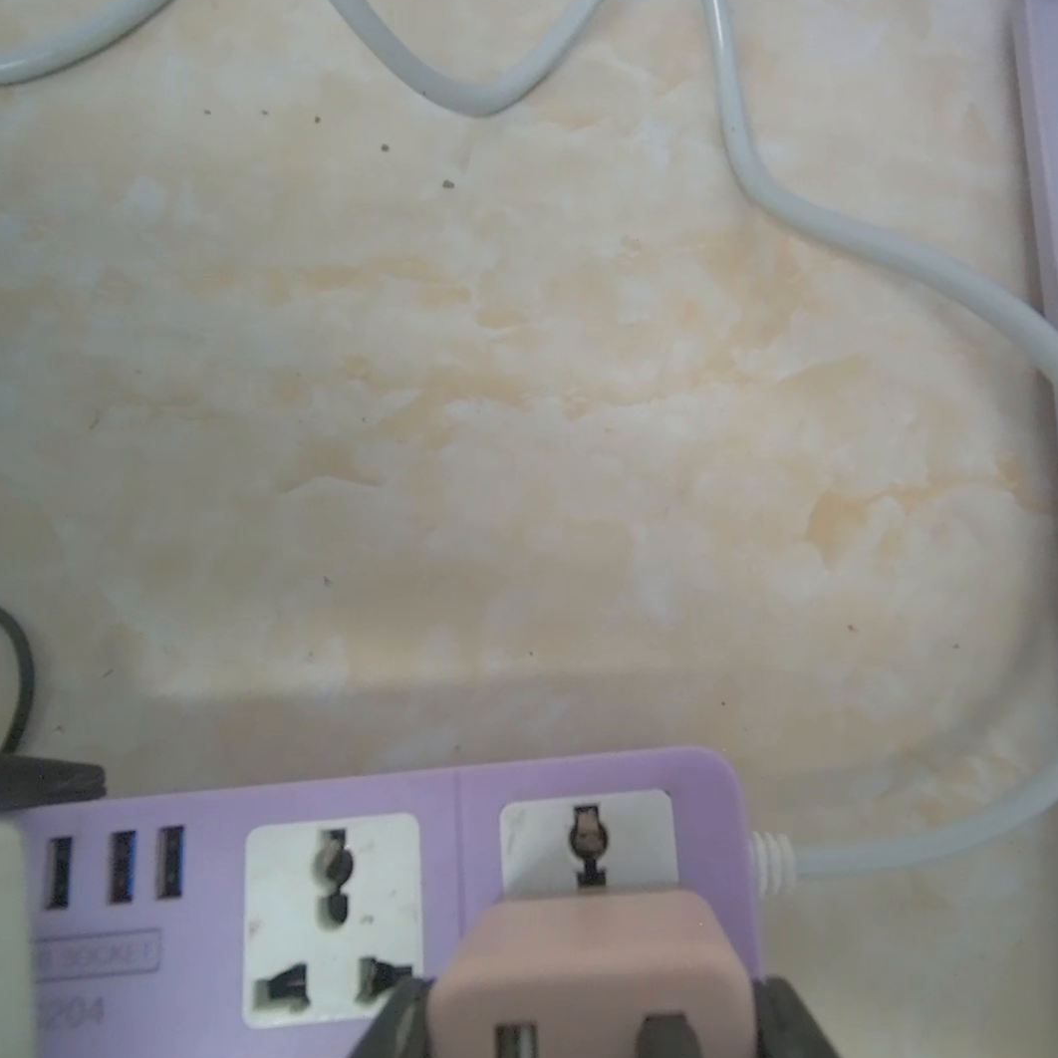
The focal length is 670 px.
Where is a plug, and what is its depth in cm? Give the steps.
Location: (572, 988)
Edge pixels: (428, 1026), (755, 1026)
Size in the image = 755 − 428 = 327 px
Physical size ≈ 3.9 cm
Depth = focal length × physical size ÷ size in the image = 670 × 3.9 ÷ 327 = 8.0 cm
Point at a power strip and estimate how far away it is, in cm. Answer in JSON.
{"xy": [233, 914], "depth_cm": 11.9}
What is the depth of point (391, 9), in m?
0.205
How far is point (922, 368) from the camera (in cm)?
18.5
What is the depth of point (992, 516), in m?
0.176
